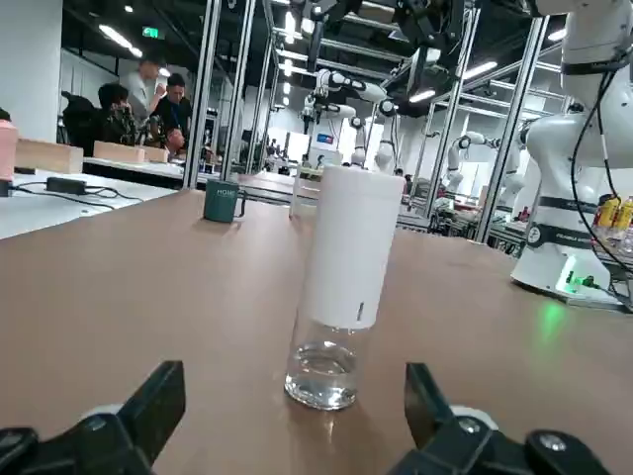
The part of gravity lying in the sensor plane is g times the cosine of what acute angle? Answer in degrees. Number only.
10
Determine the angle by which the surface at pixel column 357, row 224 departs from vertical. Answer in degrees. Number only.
0
